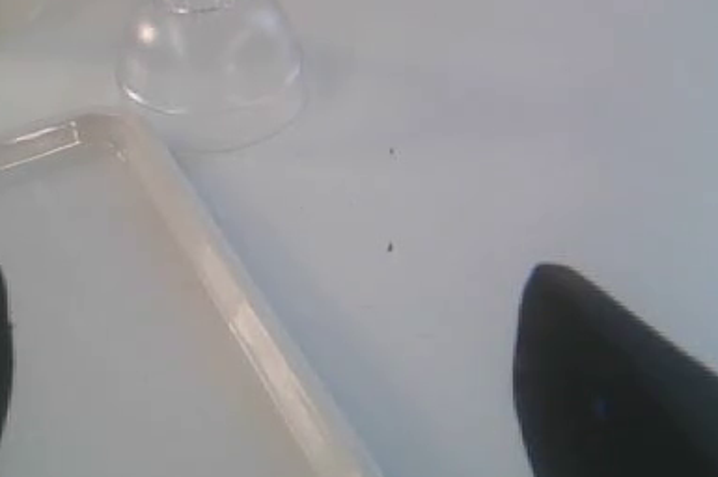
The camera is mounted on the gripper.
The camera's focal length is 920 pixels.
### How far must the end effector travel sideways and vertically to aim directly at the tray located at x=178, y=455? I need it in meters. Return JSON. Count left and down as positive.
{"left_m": 0.023, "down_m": 0.123}

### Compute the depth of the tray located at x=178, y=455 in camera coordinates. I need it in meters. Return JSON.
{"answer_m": 0.280}

